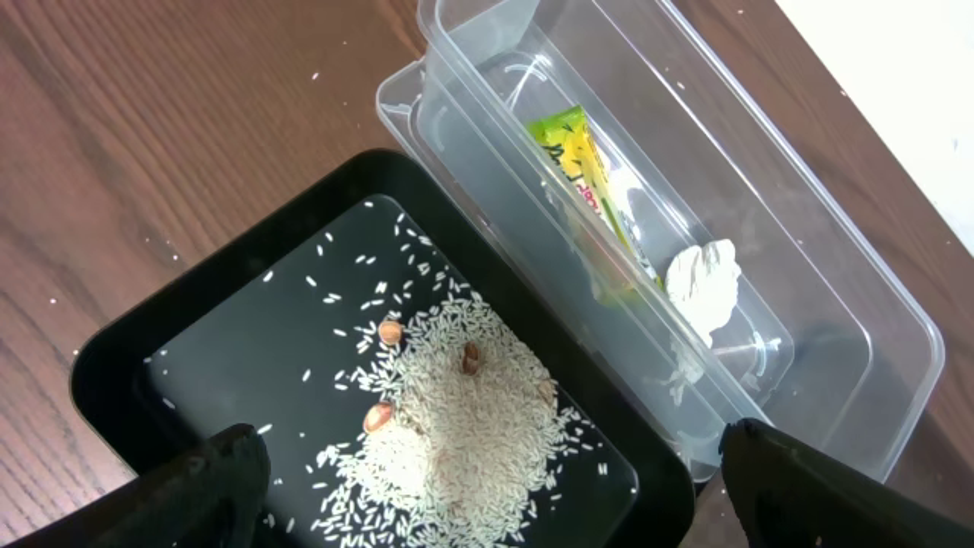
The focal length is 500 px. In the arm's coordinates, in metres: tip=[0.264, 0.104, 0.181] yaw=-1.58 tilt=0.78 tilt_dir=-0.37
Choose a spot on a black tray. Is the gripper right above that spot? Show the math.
Black tray: at (229, 332)
Going straight down, the gripper lands at: (375, 424)
Offset right in the picture ~ -0.079 m
Offset up in the picture ~ 0.046 m
Picture right, in the arm's axes = (cos(yaw), sin(yaw)) = (cos(-1.58), sin(-1.58)) = (-0.009, -1.000)
Picture up, in the arm's axes = (-sin(yaw), cos(yaw)) = (1.000, -0.009)
Move = offset right * picture right + offset up * picture up = -0.079 * (-0.009, -1.000) + 0.046 * (1.000, -0.009) = (0.047, 0.079) m
New position = tip + move = (0.264, 0.104) + (0.047, 0.079) = (0.311, 0.183) m
Distance to move = sqrt(0.047**2 + 0.079**2) = 0.092 m
Lined up (within 0.02 m)? 0.092 >= 0.02, so no
